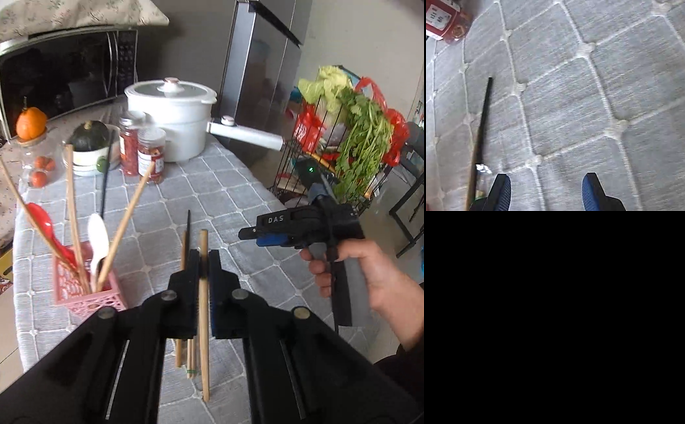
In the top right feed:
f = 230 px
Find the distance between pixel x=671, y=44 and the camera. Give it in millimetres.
143
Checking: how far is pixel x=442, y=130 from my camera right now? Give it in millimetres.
260
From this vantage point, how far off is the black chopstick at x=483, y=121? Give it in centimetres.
22.1
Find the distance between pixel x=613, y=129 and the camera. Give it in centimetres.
15.2
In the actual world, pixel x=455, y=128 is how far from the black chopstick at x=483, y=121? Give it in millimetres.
51
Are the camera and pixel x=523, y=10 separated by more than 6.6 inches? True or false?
true
